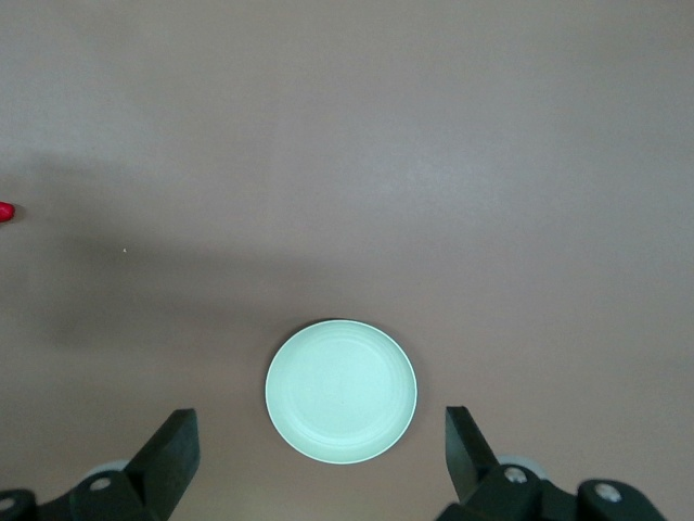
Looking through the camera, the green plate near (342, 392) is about 62.8 centimeters away.
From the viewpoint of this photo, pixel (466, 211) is 60.0 centimeters away.
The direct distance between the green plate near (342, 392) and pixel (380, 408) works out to 6.2 centimeters.
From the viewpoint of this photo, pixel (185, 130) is 59.5 centimeters away.
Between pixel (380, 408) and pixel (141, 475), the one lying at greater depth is pixel (380, 408).
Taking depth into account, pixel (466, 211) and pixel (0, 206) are 66.5 centimeters apart.
